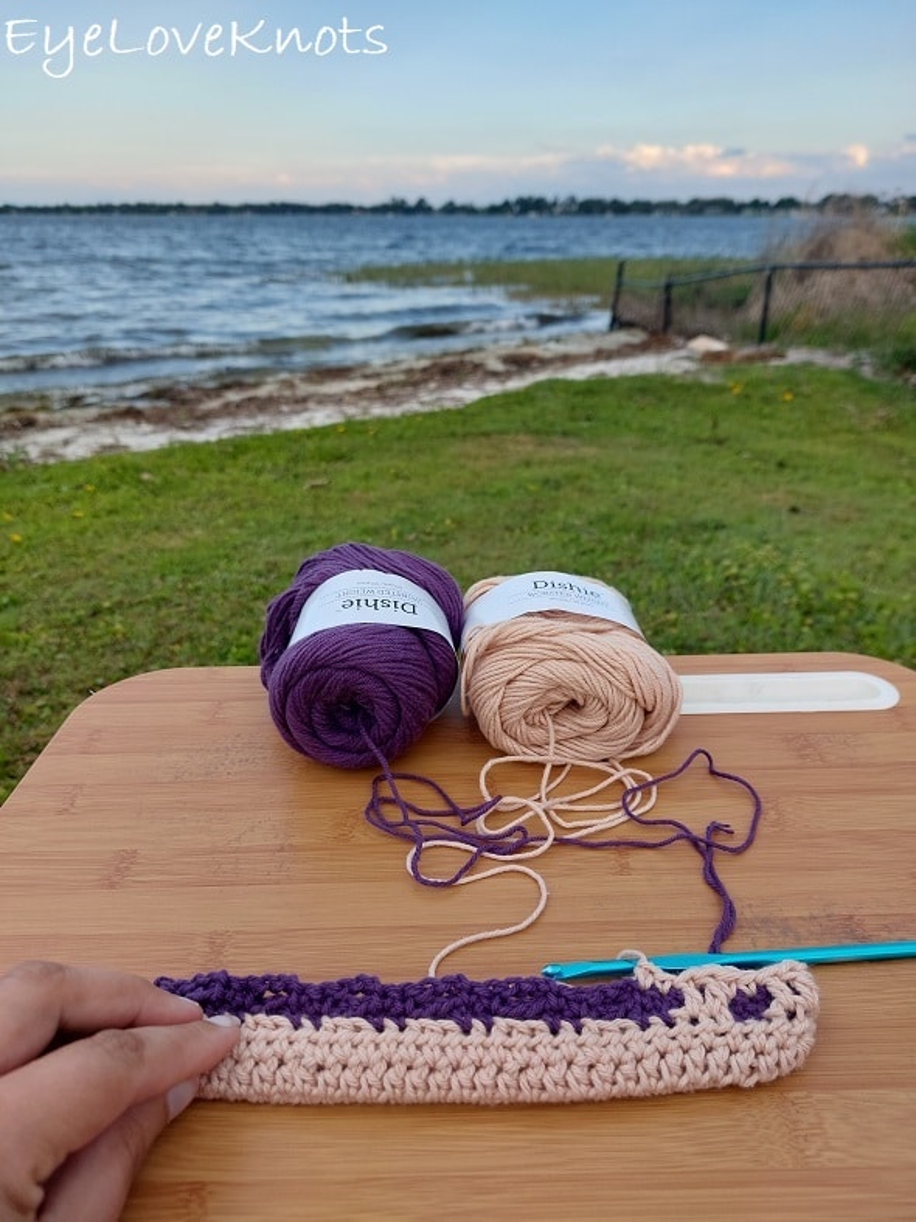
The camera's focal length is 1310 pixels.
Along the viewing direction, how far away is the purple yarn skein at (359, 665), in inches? 20 inches, roughly.
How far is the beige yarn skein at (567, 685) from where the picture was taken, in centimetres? 52 centimetres.
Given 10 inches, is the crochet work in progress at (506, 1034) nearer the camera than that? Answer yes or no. no
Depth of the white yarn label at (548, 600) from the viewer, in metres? About 0.55 metres from the camera.
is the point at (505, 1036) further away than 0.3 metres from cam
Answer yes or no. yes
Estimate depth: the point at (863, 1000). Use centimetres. That's 43 centimetres.
